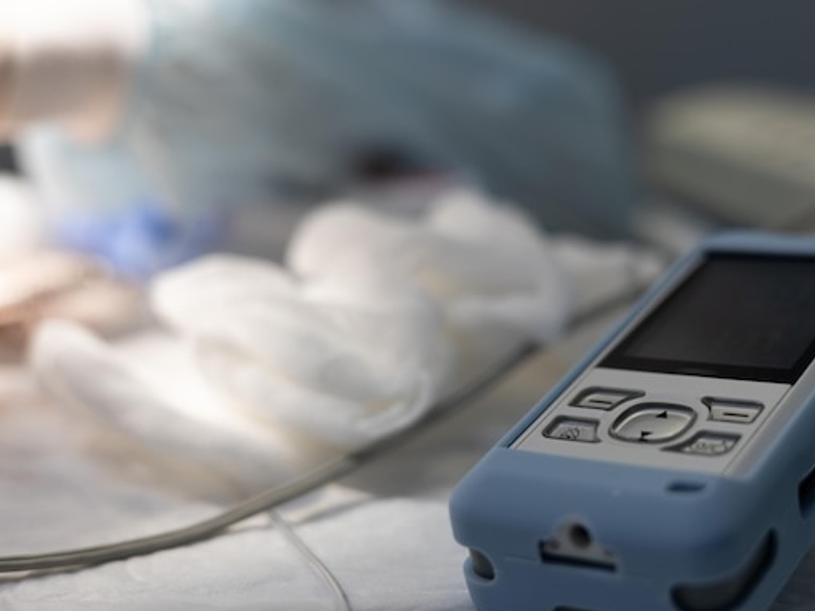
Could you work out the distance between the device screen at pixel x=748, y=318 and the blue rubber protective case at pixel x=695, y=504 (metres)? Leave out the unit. 0.112
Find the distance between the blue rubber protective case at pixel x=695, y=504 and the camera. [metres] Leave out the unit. 0.438
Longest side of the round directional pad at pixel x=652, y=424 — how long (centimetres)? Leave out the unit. 2.3
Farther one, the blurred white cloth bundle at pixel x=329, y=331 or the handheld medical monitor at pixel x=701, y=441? blurred white cloth bundle
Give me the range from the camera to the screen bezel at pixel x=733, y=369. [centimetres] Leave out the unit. 50.3
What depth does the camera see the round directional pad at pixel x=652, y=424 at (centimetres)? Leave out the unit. 48.2
